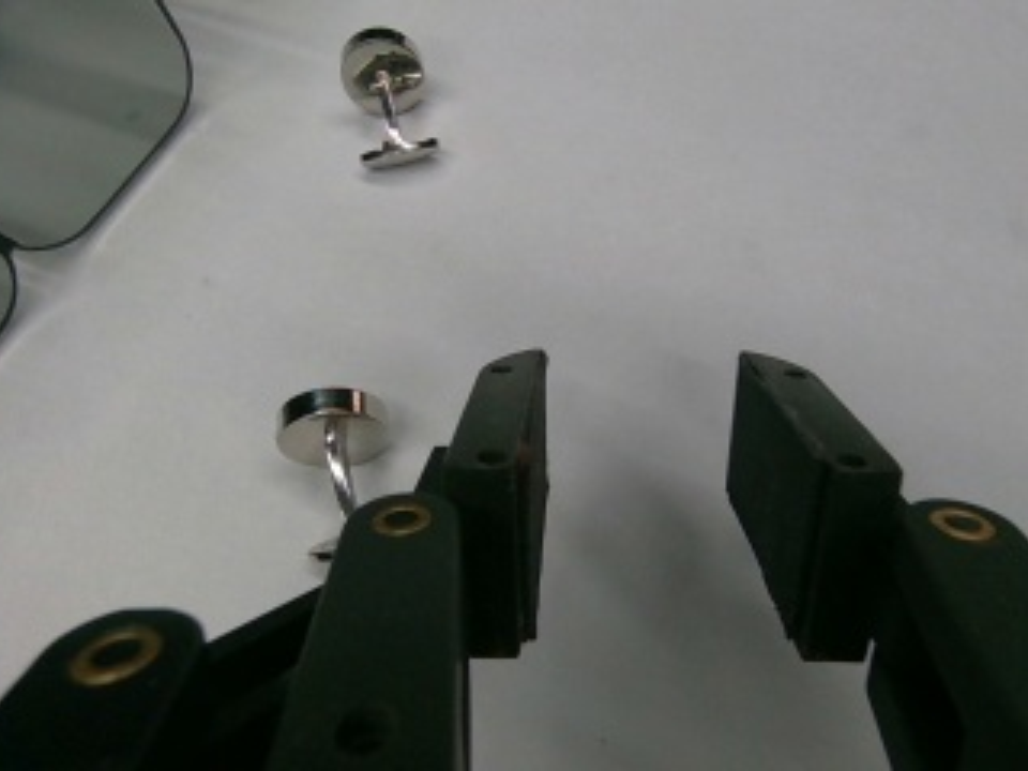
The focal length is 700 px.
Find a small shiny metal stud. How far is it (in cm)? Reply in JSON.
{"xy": [380, 59], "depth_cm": 15.1}
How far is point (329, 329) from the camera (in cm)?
13.8
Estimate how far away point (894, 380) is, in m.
0.129
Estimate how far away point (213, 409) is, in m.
0.131
